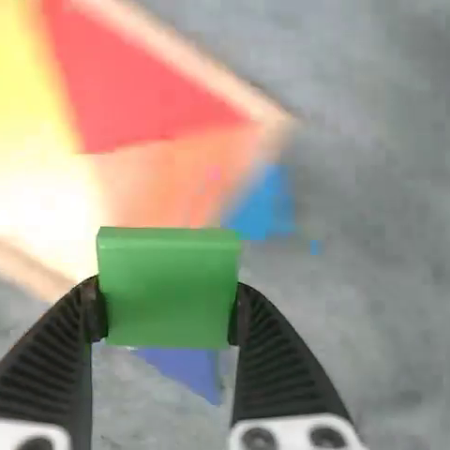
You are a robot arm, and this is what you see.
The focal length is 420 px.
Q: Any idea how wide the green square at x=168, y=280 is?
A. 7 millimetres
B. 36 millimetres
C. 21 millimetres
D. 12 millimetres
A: B.
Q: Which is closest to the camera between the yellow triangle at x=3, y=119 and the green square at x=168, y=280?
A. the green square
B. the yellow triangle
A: A.
